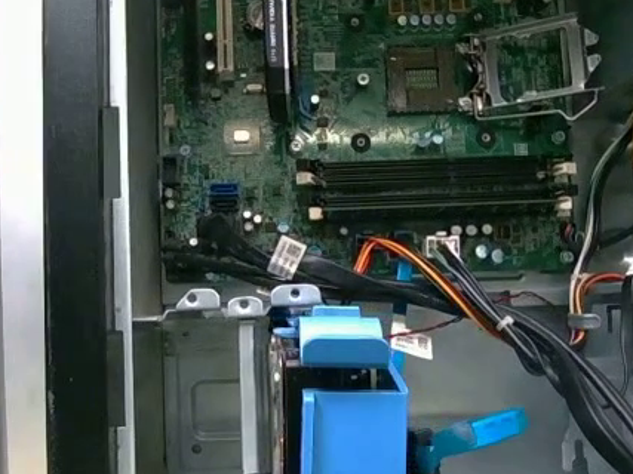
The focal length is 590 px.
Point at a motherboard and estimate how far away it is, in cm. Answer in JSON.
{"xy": [368, 67], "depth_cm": 35.5}
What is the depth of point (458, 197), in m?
0.341
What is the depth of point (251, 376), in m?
0.207
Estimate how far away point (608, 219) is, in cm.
35.5
